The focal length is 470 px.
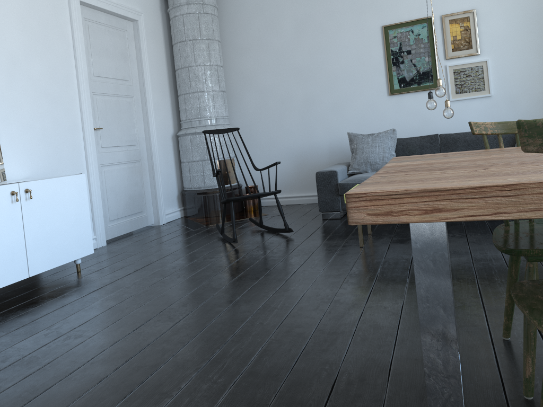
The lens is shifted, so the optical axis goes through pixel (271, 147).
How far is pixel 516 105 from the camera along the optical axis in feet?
16.5

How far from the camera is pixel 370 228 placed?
376 centimetres

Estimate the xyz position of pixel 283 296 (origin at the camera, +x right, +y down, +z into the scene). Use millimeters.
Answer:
(66, 792, 2487)

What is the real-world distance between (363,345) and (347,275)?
90 centimetres

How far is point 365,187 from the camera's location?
3.18 ft

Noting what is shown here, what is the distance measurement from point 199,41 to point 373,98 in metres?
2.19

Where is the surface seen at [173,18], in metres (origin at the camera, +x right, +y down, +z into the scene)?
(-1.19, -1.58, 5.70)

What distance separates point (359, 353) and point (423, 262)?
2.73ft

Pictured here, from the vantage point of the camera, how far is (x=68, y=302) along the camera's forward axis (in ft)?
9.13

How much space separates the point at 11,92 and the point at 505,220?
11.7 ft

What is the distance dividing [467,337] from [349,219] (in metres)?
1.25

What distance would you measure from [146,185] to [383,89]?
295cm

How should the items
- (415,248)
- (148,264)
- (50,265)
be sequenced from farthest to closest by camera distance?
(148,264), (50,265), (415,248)

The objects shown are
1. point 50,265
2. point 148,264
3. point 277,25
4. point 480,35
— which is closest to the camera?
point 50,265

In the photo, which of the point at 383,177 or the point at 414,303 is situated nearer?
the point at 383,177

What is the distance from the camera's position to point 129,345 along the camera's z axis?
2.05m

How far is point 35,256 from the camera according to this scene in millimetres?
3064

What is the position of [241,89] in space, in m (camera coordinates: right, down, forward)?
(-0.39, -0.76, 6.09)

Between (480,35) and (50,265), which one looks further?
(480,35)

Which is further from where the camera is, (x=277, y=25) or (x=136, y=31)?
(x=277, y=25)

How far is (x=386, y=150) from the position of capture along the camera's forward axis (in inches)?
191

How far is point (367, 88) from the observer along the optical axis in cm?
554

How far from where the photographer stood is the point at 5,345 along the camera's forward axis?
2205 mm
